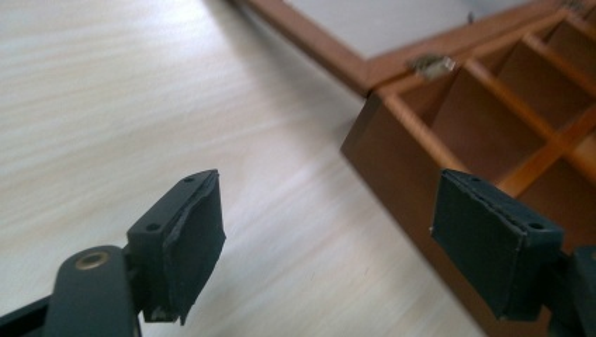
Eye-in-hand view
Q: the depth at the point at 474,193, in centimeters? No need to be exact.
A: about 8 centimeters
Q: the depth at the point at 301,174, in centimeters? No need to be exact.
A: about 17 centimeters
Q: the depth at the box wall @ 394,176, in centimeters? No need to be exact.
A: about 15 centimeters
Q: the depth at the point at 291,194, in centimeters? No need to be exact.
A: about 16 centimeters
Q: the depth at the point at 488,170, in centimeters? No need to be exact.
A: about 17 centimeters
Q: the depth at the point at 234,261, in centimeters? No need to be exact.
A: about 14 centimeters
